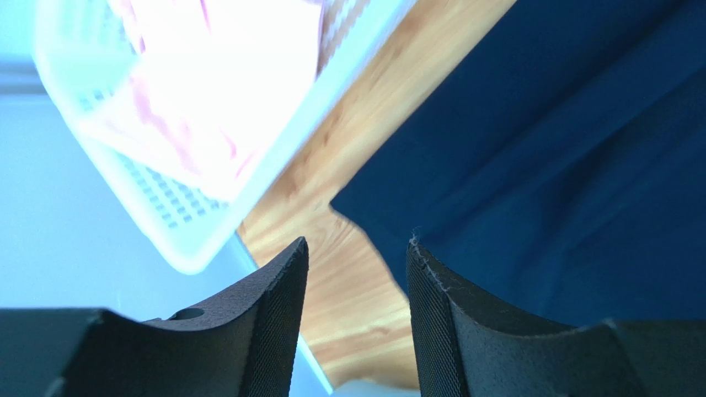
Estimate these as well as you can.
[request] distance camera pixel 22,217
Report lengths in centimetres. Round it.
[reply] approximately 35 cm
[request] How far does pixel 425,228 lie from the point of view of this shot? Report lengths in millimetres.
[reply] approximately 291 mm
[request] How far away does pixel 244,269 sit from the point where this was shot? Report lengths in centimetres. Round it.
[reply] approximately 44 cm
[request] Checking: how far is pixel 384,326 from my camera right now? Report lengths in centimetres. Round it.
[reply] approximately 34 cm
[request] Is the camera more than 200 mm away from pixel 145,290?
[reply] yes
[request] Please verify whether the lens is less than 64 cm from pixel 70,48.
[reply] yes
